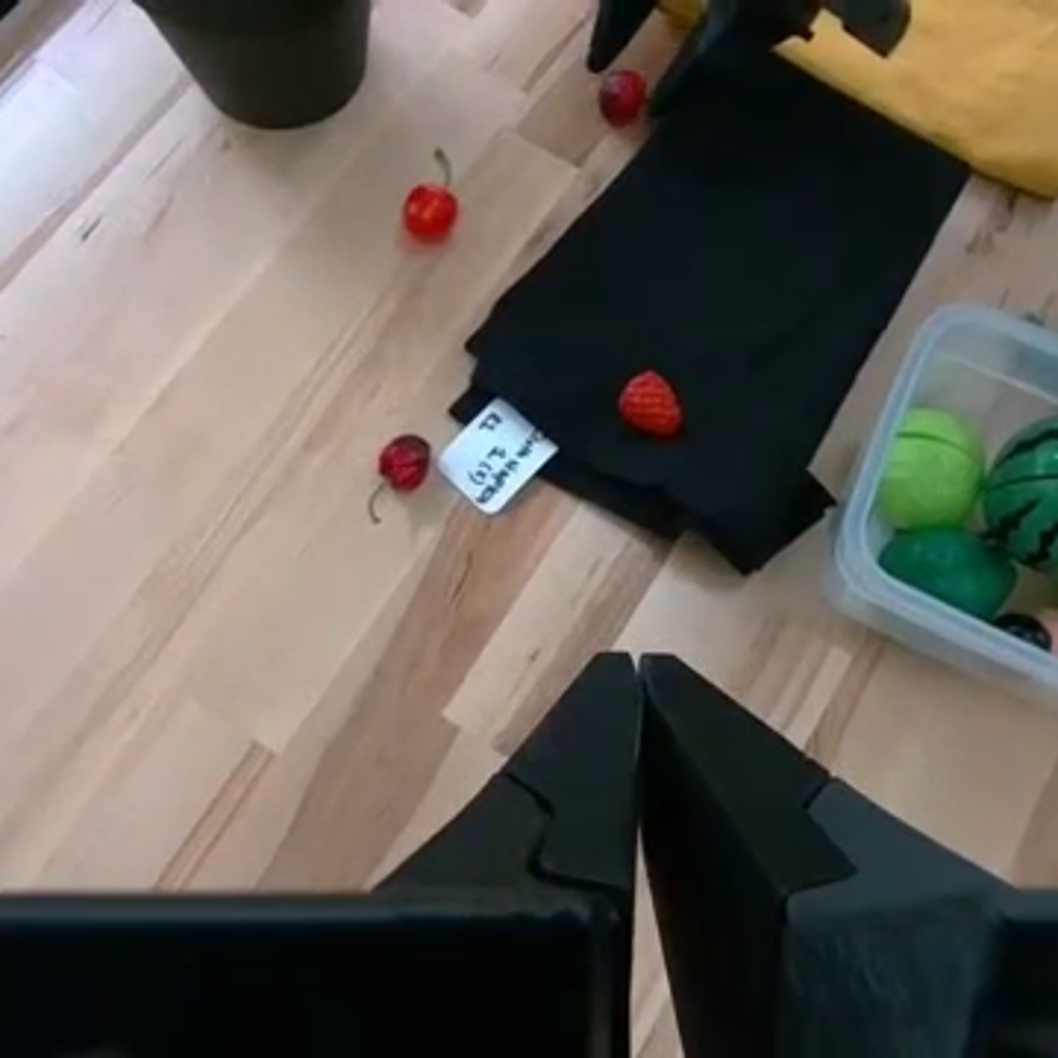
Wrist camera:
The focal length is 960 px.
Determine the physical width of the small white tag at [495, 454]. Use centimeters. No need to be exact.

Around 4 centimeters across.

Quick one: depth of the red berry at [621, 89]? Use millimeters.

It's roughly 453 millimeters from the lens.

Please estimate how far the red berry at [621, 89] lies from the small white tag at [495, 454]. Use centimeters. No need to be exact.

Estimated: 19 centimeters.

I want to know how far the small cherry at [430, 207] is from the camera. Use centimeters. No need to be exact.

Around 43 centimeters.

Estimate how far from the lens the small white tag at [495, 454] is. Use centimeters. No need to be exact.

It's roughly 41 centimeters from the lens.

